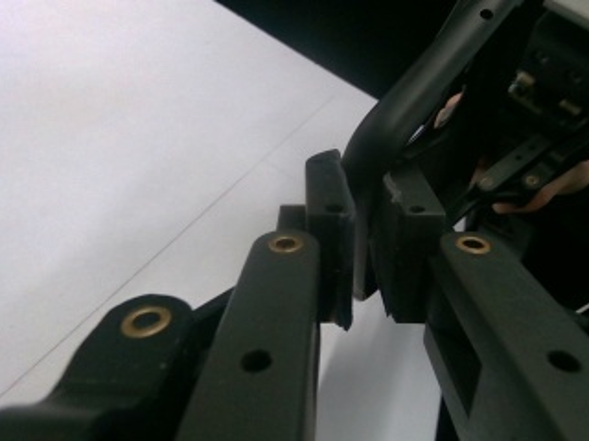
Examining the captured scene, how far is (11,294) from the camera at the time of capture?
8.27 inches

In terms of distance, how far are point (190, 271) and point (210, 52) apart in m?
0.299

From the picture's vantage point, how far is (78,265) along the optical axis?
23.2cm

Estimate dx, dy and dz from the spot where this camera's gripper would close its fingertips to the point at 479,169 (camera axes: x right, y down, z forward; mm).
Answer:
(91, -24, 113)

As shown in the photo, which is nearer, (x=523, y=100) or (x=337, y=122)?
(x=523, y=100)

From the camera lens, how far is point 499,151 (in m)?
0.216

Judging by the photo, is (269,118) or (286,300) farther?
(269,118)

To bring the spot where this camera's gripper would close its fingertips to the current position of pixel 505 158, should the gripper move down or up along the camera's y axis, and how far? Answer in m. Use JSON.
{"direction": "up", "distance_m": 0.027}

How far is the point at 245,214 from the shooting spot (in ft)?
0.999

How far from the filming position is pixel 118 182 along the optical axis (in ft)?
0.927

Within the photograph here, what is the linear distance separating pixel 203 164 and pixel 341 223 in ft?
0.845

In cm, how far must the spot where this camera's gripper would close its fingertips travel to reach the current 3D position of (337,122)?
36.6

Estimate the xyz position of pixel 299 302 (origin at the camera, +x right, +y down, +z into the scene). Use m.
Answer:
(0.001, 0.013, 0.065)

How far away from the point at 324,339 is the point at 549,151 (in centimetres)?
16.9

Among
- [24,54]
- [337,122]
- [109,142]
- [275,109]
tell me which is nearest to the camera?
[109,142]

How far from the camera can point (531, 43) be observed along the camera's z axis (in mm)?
194

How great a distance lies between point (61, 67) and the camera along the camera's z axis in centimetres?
34.4

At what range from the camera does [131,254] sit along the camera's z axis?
248 millimetres

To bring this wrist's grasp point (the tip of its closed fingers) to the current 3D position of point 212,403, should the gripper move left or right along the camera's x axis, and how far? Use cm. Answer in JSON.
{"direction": "left", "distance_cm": 2.4}

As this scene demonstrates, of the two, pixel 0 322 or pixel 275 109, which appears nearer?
pixel 0 322

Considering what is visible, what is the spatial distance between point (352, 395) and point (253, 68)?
374 mm

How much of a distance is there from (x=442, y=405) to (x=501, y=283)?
222 millimetres

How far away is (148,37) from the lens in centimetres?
42.7

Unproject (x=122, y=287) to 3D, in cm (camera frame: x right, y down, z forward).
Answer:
(-9.6, 3.8, 23.2)

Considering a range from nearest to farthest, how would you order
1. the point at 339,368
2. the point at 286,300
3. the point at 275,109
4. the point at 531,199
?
1. the point at 286,300
2. the point at 531,199
3. the point at 339,368
4. the point at 275,109

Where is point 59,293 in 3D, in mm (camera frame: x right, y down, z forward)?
(-121, 38, 218)

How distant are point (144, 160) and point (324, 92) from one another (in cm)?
26.6
